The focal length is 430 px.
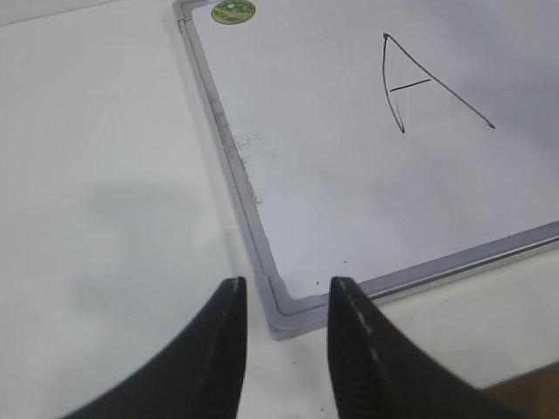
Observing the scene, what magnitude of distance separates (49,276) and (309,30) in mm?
375

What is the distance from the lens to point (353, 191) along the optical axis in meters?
0.37

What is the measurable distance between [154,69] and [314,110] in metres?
0.20

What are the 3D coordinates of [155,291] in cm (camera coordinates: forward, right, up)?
(33.7, -9.6, -6.3)

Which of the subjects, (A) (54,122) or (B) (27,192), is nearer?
(B) (27,192)

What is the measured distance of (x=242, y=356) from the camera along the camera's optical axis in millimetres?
111

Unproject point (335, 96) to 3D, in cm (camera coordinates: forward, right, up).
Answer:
(43.4, 5.7, 11.4)

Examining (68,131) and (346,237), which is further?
(68,131)

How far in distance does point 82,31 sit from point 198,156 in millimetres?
280

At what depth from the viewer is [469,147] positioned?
0.39m

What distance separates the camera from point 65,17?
0.57m

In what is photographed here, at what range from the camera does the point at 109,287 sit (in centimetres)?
34.2

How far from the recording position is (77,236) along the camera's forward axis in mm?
373

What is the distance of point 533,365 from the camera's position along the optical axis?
293 mm

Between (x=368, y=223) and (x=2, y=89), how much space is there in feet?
1.45

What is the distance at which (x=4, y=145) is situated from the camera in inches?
17.44

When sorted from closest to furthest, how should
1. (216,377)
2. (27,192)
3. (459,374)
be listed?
(216,377)
(459,374)
(27,192)

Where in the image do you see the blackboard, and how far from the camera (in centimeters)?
(262,229), 35.3 centimeters
